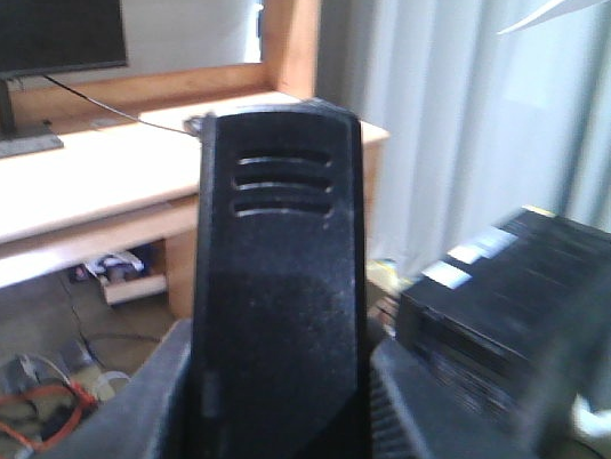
How far off is pixel [89, 337] from whoever took this picture? Roughly is fine. Say it as you would aloud.
one hundred seventy-one centimetres
Is pixel [533, 409] located more distant from the camera compared to pixel [306, 275]? True or false?
true
Which is at less depth: pixel [479, 404] or the stapler near [279, 309]?
the stapler near [279, 309]
camera distance: pixel [94, 339] less than pixel [170, 455]? True or false?
false
Where along the depth axis is pixel [511, 294], counting from the camera? Roughly is fine. Say it as you would aloud.
one hundred six centimetres
